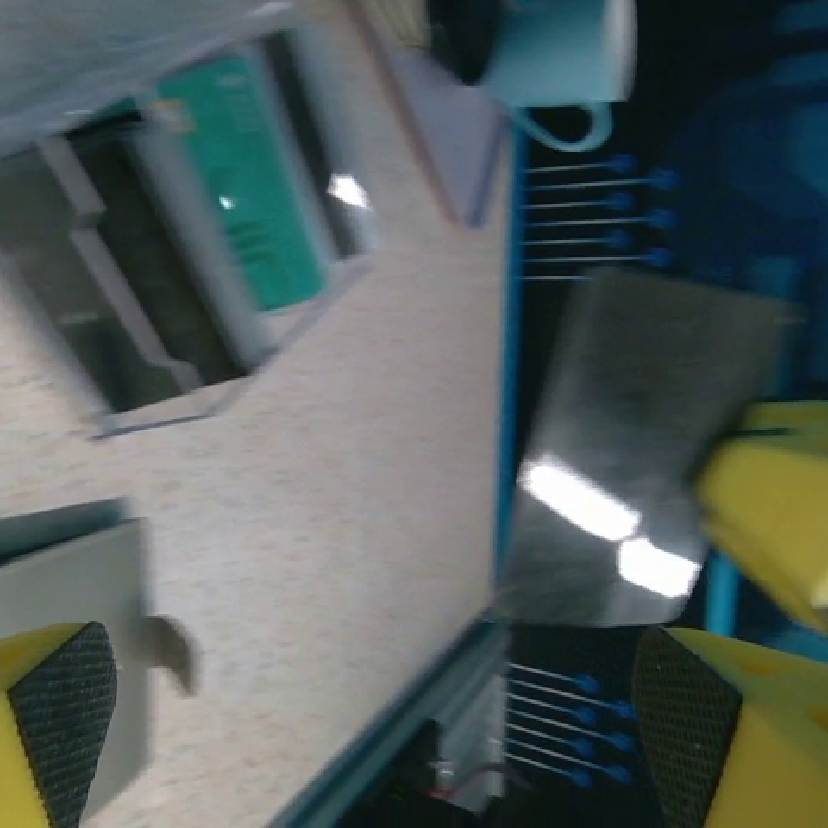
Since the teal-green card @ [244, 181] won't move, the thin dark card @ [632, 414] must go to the left in the image to meet it.
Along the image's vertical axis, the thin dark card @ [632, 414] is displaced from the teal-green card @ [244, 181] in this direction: down.
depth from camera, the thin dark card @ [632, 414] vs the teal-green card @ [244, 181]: closer
